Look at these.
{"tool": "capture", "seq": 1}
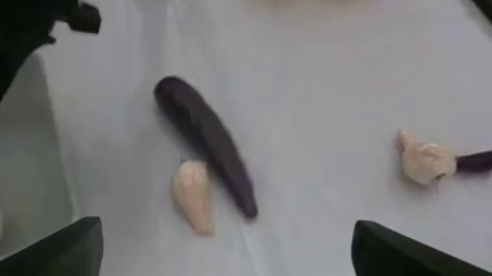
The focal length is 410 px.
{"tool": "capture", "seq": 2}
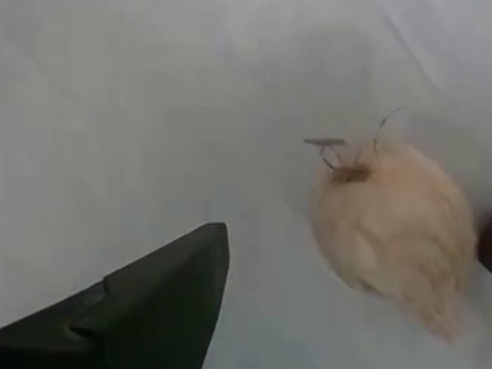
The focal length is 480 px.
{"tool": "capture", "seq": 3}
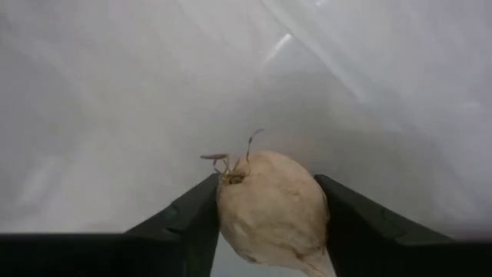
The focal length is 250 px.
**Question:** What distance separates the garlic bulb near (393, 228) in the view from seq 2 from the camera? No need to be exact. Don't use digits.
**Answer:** Four inches.

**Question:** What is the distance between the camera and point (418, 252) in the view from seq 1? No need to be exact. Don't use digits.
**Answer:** Four inches.

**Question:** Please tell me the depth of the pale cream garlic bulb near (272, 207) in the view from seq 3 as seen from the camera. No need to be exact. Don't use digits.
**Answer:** Three inches.

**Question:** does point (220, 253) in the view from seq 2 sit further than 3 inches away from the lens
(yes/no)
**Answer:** Yes.

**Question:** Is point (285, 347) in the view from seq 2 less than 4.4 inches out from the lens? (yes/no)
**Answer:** No.

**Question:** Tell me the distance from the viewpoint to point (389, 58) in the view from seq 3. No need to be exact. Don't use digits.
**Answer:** Four inches.

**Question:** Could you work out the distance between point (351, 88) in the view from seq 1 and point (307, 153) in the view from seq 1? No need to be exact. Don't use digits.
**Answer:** Four inches.

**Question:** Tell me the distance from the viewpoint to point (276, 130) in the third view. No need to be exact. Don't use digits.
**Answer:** Four inches.

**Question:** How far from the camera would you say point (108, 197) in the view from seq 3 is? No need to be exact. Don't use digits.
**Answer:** Five inches.

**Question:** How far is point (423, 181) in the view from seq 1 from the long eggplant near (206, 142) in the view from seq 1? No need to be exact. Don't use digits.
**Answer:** Eight inches.

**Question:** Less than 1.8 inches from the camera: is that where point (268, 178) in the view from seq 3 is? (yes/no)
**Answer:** No.

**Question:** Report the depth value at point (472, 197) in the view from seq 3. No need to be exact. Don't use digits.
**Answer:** Four inches.

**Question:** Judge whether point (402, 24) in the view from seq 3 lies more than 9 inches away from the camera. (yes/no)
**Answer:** No.

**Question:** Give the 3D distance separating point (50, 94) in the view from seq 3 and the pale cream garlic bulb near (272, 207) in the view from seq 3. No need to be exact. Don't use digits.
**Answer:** Five inches.

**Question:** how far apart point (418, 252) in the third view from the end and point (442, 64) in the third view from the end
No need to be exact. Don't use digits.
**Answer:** Nineteen inches.

